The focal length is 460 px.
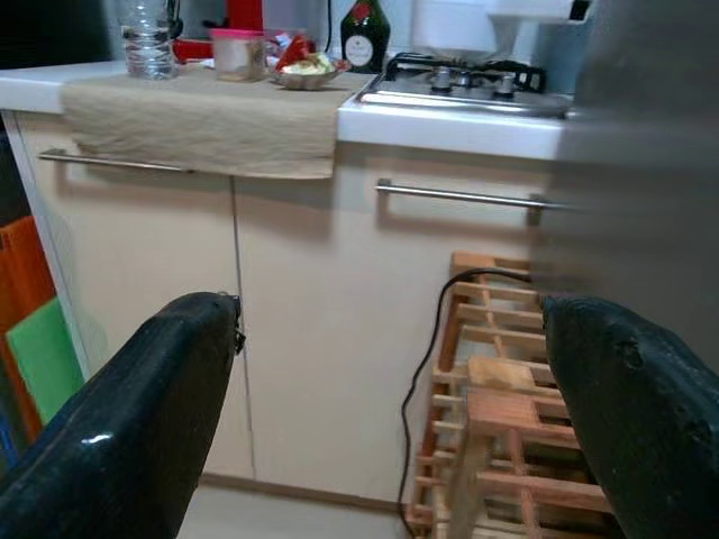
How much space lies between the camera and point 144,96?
1.707 feet

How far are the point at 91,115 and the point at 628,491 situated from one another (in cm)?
61.9

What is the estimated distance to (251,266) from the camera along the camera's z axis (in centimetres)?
62.3

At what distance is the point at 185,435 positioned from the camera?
7.2cm

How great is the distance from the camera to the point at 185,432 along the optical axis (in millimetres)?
72

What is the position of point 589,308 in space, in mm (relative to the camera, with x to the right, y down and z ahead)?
(44, 8, 86)

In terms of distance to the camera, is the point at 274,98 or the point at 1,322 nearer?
the point at 274,98

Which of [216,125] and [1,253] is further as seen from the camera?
[1,253]

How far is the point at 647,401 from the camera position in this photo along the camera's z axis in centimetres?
6.7

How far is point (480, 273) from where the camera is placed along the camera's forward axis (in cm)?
53.9

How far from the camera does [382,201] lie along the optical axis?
1.817 feet

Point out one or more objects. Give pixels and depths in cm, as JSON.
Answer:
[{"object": "wooden rack", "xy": [494, 427], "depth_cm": 32.2}]

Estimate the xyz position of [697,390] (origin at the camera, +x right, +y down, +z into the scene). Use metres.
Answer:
(0.046, 0.017, 0.062)

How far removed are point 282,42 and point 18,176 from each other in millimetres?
408

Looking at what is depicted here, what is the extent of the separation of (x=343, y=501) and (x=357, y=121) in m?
0.69

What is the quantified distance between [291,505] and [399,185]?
646 millimetres

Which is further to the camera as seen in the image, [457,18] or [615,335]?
[457,18]

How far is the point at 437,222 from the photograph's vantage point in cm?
55.8
